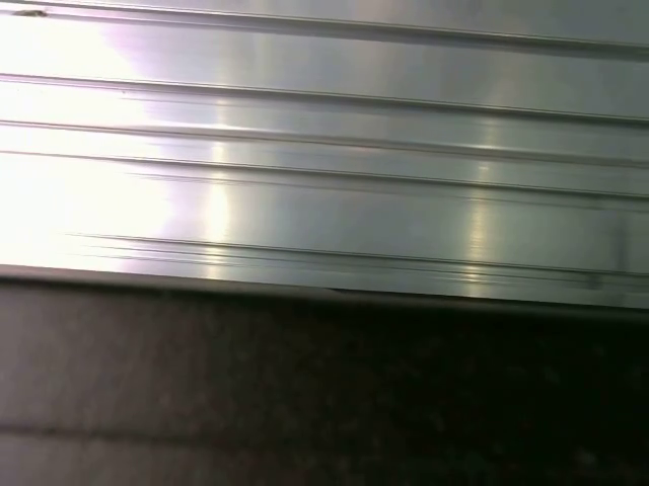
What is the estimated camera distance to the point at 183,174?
0.206 metres

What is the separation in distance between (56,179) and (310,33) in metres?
0.152

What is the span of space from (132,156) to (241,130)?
5.8 cm

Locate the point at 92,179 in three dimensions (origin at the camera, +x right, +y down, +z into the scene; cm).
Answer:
(-11.9, -3.6, 20.5)

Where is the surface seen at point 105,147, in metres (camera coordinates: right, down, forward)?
(-0.112, -0.052, 0.204)

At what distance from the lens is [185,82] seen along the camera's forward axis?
0.671 feet

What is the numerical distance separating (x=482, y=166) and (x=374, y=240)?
0.067m

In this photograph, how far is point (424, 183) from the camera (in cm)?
20.6

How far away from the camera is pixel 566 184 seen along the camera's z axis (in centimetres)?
20.4

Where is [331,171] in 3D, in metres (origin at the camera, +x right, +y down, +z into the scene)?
(0.003, -0.039, 0.205)

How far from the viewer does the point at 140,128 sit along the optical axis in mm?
204

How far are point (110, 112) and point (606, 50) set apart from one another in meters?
0.260

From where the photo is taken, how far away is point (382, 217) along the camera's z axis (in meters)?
0.206

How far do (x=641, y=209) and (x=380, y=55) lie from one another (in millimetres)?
156

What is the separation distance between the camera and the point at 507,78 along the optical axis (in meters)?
0.206

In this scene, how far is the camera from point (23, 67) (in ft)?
0.671

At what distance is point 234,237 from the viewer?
20.6 cm

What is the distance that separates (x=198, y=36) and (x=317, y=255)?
129 millimetres
